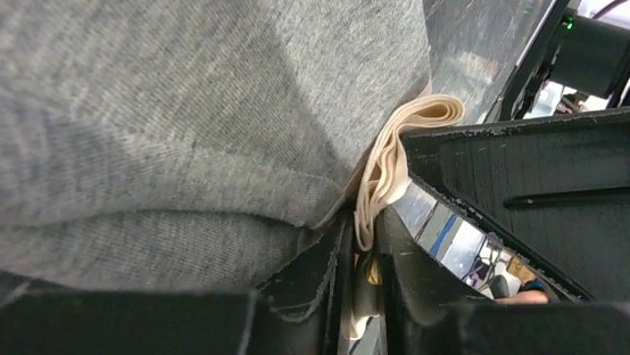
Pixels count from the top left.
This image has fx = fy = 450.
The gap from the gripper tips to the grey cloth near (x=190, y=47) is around 90 millimeters.
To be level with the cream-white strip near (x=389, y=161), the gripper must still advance 7 millimeters.
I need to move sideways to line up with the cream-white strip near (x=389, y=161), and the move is 8 millimeters right.
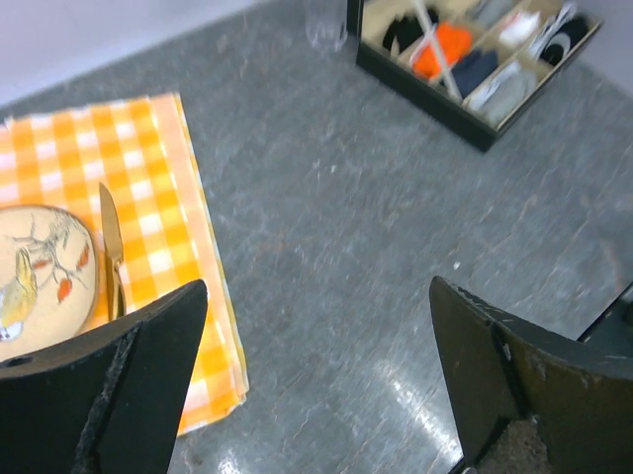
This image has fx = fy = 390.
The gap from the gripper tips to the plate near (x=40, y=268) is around 419 millimeters.
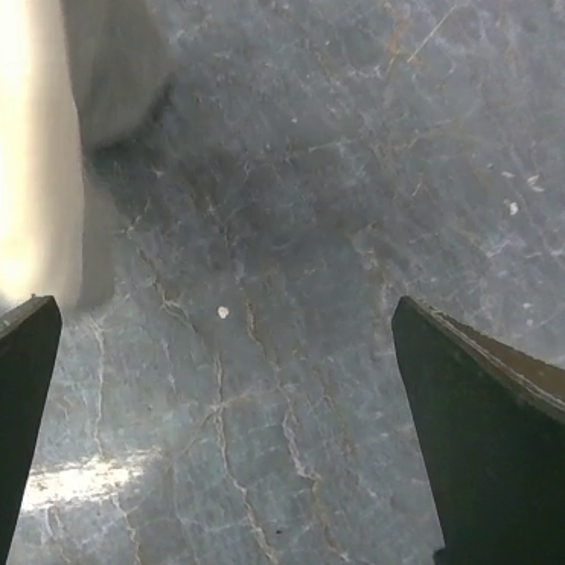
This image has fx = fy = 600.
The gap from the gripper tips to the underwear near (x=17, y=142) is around 71 millimeters.
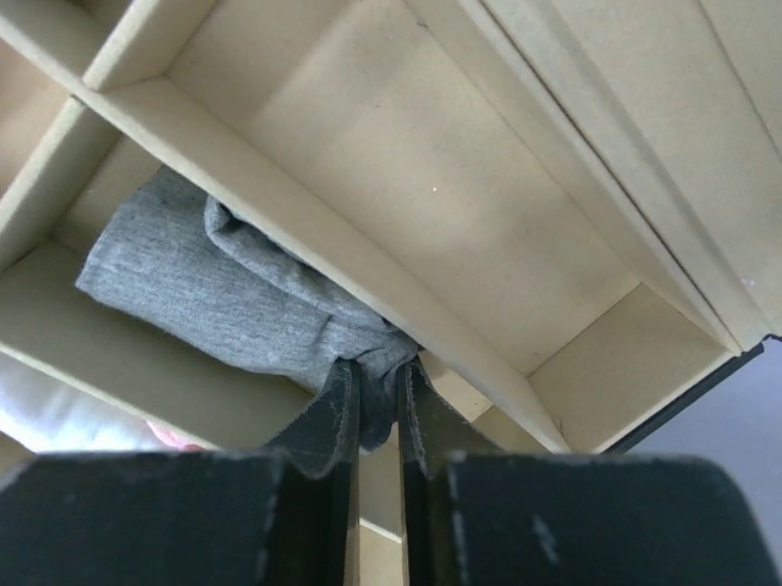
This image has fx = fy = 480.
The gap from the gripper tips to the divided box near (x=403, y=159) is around 61 millimeters.
